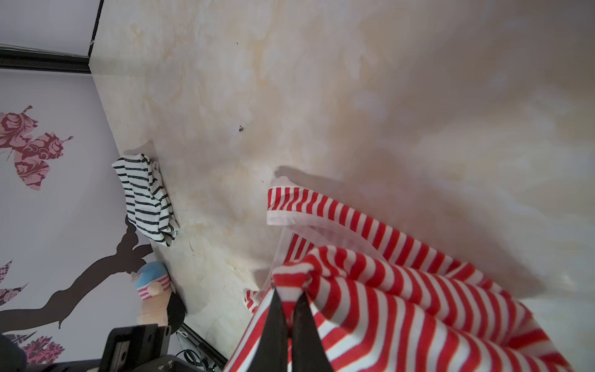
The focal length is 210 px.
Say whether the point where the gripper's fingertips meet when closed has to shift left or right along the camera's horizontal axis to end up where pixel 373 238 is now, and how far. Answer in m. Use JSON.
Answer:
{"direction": "right", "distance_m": 0.064}

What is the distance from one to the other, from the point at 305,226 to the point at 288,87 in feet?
0.38

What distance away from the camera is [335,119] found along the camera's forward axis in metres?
0.16

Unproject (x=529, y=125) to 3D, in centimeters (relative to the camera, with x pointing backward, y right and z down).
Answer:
(-10.1, 11.6, -2.3)

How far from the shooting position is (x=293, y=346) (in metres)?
0.06

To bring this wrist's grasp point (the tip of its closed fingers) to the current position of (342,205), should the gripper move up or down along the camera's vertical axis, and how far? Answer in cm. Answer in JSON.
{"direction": "up", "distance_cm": 3.0}

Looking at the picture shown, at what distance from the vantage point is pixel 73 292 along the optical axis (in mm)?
533

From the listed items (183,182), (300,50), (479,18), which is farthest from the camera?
(183,182)

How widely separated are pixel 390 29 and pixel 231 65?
0.506 ft

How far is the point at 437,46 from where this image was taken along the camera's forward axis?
114mm

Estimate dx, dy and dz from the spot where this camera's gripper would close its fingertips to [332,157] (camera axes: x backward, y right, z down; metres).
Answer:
(-0.076, 0.036, -0.066)

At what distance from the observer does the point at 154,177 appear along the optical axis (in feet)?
1.34

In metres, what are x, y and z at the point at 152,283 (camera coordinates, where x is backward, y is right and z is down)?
(-0.511, -0.337, 0.243)

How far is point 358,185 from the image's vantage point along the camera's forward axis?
0.16 m

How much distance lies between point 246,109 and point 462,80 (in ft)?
0.58

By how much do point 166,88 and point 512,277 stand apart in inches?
16.21

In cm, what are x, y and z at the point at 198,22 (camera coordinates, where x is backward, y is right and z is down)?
(-23.3, -10.3, -16.3)

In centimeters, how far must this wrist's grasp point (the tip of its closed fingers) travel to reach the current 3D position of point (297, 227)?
10.0

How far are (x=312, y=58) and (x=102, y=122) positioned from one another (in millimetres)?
705

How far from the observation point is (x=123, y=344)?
7.32 inches

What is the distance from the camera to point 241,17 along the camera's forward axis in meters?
0.19

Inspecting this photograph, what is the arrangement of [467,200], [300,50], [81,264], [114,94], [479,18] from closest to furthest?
[479,18] → [467,200] → [300,50] → [114,94] → [81,264]

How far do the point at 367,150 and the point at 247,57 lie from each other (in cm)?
14.1

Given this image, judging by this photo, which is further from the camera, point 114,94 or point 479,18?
point 114,94

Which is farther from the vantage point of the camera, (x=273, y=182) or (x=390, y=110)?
(x=273, y=182)

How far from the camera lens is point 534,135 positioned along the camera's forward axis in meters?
0.10

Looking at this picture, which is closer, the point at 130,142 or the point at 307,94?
the point at 307,94
